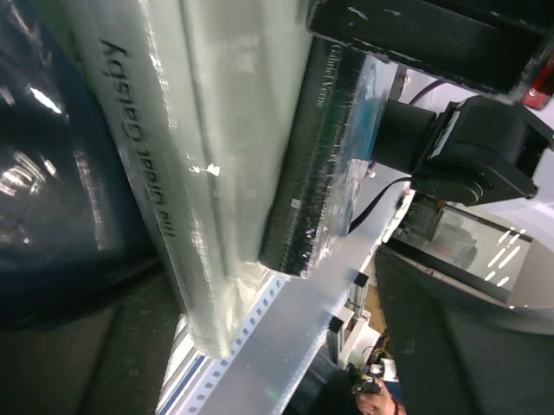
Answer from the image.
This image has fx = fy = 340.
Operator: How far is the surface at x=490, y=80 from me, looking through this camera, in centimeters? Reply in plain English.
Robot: Seen from the camera, the surface at x=490, y=80 lies at a depth of 12 centimeters.
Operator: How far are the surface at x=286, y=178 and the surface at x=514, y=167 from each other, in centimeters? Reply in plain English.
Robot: From the surface at x=286, y=178 to the surface at x=514, y=167 it is 20 centimeters.
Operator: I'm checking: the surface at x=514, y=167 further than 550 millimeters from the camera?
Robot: no
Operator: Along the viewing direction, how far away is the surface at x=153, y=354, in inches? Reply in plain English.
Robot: Measured from the camera, the surface at x=153, y=354 is 4 inches away.
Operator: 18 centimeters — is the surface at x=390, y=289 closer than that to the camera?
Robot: yes
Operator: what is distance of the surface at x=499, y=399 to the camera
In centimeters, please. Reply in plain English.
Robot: Along the camera's viewing axis, the surface at x=499, y=399 is 6 centimeters out.
